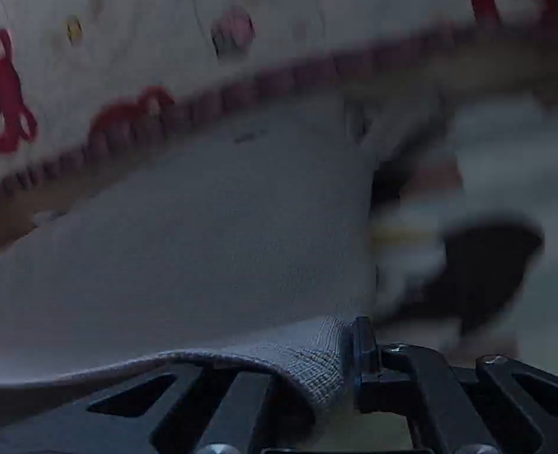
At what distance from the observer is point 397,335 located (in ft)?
0.975

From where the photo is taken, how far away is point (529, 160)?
40.7 centimetres

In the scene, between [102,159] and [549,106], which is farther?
[102,159]

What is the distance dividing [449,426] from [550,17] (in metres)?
0.606

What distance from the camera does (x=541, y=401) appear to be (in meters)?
0.071

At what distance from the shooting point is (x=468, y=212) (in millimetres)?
380

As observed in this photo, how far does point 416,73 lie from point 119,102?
478 millimetres

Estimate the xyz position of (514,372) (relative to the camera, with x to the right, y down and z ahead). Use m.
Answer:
(0.048, 0.031, 0.078)

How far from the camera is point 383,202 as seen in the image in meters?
0.449

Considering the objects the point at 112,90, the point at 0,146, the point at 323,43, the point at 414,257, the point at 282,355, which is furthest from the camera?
the point at 0,146

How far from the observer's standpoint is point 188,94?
0.657 metres

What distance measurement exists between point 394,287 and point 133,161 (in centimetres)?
55.8

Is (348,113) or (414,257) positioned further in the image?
(348,113)

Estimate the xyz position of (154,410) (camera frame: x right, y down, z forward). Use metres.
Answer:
(-0.023, 0.032, 0.070)

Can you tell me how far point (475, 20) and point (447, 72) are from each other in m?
0.086

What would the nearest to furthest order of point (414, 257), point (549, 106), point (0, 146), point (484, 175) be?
1. point (414, 257)
2. point (484, 175)
3. point (549, 106)
4. point (0, 146)

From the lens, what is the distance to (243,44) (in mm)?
599

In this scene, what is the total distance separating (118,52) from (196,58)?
142 millimetres

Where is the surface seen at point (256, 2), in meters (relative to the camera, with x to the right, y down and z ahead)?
(-0.041, -0.316, 0.562)

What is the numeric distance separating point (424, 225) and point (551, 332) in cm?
17.4

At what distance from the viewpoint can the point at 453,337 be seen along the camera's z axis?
27.5cm

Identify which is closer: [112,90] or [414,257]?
[414,257]

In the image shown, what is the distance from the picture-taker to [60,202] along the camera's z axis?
832 millimetres
